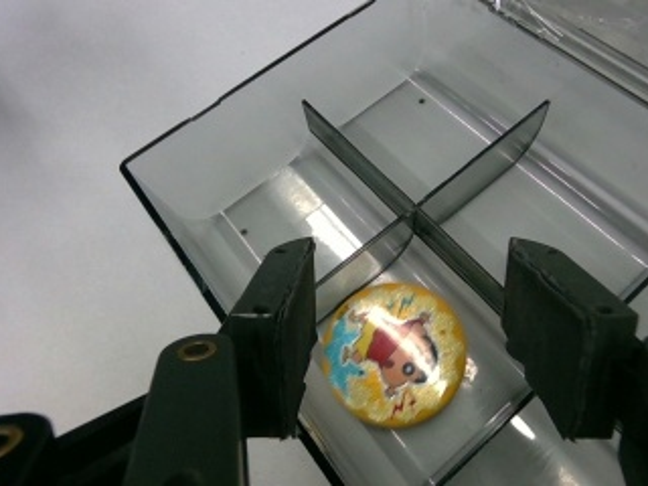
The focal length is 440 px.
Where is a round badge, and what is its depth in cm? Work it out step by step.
Location: (395, 337)
Endpoints: (325, 355), (464, 355)
Size in pixels = 464 - 325 = 139 px
Real size ≈ 4.0 cm
Distance = focal length · real size / size in pixels = 440 · 4.0 / 139 = 12.7 cm
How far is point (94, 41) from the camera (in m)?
0.224
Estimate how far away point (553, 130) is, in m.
0.151
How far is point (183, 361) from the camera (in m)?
0.064
